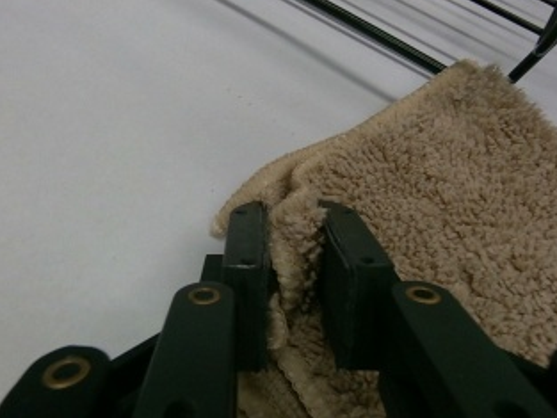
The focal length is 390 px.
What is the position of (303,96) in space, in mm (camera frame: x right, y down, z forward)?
(9, -43, 148)

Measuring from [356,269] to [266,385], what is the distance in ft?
0.109

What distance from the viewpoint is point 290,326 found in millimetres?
87

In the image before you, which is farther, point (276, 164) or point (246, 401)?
point (276, 164)

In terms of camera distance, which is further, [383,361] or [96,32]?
[96,32]

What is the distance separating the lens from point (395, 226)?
99 millimetres

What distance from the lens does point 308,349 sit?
0.085 m

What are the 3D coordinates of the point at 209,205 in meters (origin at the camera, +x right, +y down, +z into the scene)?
(-0.022, -0.001, 0.122)

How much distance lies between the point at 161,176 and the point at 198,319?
7.3cm

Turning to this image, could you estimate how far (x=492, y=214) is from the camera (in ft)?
0.338

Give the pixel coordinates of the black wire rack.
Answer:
[406,48]

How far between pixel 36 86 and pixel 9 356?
9.1cm

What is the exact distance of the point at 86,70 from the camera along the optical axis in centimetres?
13.7

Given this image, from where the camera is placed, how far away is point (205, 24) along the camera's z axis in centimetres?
15.7

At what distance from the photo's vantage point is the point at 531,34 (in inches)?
7.39

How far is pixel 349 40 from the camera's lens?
167 millimetres

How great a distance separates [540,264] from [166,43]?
0.143 metres

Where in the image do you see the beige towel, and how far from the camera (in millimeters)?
(467,200), 104 millimeters

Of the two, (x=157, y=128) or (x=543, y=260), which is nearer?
(x=543, y=260)
